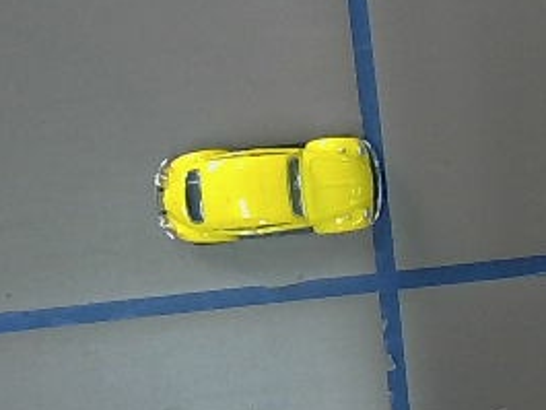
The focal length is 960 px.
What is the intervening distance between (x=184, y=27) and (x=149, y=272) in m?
0.129

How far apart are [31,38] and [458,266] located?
25.1cm

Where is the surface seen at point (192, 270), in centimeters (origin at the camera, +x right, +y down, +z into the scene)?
(-4.2, 3.5, 50.5)

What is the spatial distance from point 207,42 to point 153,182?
78 mm

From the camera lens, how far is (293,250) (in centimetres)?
49.9

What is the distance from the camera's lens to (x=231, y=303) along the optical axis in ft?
1.649

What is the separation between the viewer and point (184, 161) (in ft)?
1.585

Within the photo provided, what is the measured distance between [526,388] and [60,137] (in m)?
0.276

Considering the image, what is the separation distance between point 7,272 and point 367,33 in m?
0.226

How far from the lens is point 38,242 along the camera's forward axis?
51.3cm

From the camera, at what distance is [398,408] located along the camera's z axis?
0.493 metres

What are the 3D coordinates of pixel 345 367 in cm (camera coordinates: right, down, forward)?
(3.8, 8.5, 49.6)

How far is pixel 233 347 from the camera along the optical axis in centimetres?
50.2

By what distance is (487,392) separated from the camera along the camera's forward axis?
1.601 feet

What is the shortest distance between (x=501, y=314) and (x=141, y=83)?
222mm

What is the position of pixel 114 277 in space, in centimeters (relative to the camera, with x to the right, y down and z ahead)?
(-8.2, 3.8, 50.9)

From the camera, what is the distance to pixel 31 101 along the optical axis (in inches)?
20.19

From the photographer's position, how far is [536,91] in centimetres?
48.5
